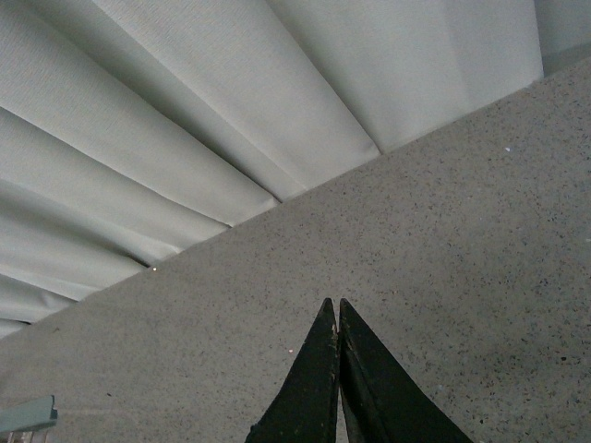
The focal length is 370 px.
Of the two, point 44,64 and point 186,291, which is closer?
point 44,64

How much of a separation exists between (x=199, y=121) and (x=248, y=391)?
0.935ft

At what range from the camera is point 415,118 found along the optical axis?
1.261 feet

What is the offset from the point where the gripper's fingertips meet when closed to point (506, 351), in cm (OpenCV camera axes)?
(14.8, 7.1, 17.0)

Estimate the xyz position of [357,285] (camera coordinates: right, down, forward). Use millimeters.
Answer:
(61, 59, 362)

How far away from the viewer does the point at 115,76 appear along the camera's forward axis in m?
0.326

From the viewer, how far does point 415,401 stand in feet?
0.209

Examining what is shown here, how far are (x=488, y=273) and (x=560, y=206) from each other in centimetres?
7.6

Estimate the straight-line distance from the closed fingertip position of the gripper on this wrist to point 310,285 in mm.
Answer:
297

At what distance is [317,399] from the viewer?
0.210 feet

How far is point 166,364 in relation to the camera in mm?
472

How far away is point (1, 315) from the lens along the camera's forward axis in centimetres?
66.7

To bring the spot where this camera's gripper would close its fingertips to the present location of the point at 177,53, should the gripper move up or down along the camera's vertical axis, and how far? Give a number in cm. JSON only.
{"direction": "up", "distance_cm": 14.8}

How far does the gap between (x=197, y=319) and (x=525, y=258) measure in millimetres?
372

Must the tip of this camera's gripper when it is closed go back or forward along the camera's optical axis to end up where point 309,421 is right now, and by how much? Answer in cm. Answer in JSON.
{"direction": "back", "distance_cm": 4.1}

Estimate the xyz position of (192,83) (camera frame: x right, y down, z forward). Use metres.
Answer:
(-0.081, -0.112, 0.287)

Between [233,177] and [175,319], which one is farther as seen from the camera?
[175,319]

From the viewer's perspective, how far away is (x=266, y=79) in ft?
0.982

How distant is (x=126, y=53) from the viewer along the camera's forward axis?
304mm

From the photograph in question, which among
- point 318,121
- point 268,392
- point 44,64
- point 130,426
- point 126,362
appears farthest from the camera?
point 126,362

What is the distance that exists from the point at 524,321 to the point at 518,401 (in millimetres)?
57

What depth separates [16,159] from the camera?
347 mm

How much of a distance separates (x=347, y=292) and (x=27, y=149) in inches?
13.16

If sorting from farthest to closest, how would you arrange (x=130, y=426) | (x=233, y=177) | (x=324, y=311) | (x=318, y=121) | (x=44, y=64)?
1. (x=130, y=426)
2. (x=233, y=177)
3. (x=318, y=121)
4. (x=44, y=64)
5. (x=324, y=311)

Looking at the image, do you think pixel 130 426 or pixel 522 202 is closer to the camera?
pixel 522 202

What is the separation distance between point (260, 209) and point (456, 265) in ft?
0.818

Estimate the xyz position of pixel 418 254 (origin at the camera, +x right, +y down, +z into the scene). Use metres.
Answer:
(0.113, 0.026, 0.339)
